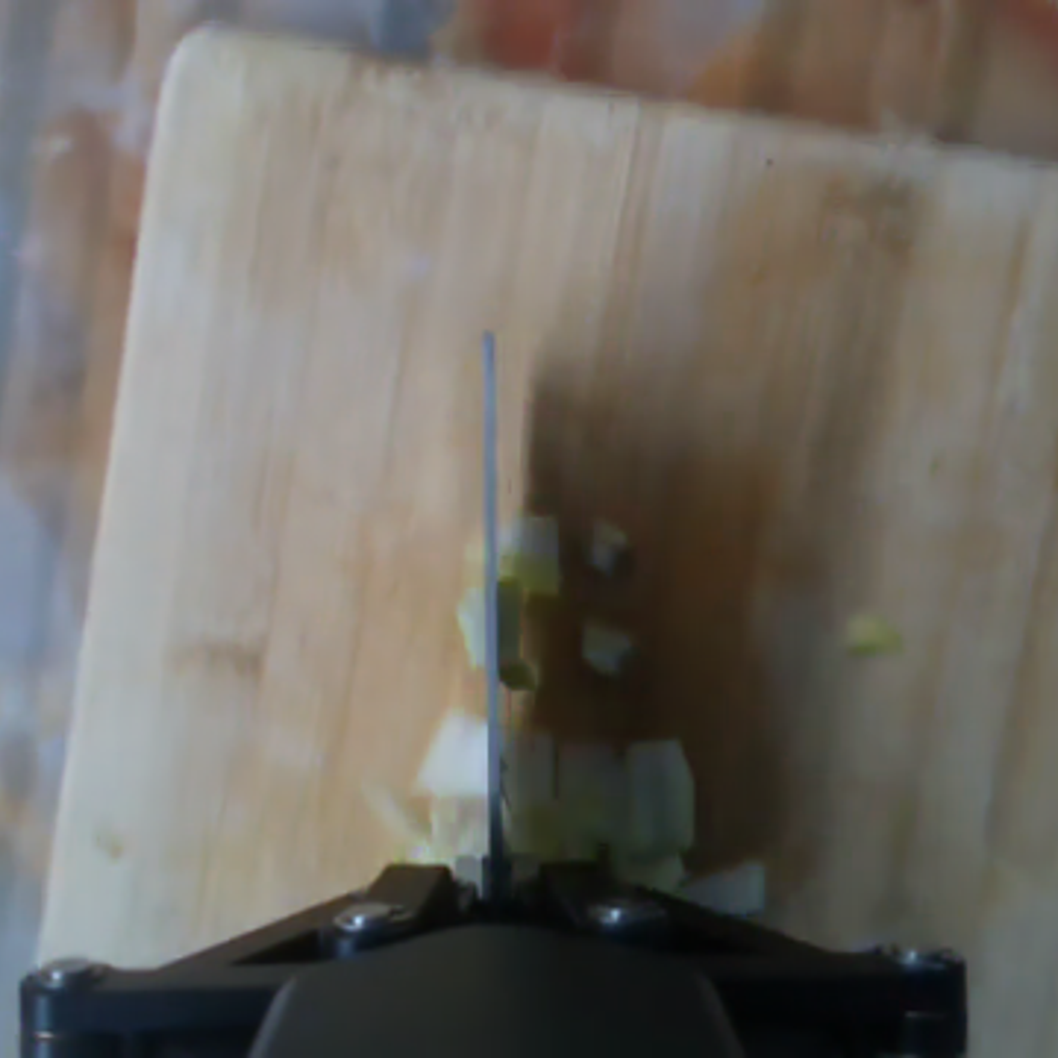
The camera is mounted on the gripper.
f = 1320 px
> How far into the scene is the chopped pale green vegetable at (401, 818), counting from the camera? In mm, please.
287 millimetres
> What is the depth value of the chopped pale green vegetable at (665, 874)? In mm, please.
281 millimetres
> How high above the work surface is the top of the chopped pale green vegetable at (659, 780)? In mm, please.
25 millimetres
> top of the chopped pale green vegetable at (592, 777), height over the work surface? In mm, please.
27 millimetres
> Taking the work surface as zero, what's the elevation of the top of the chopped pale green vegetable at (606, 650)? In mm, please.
18 millimetres
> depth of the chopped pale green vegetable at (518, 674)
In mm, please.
283 millimetres
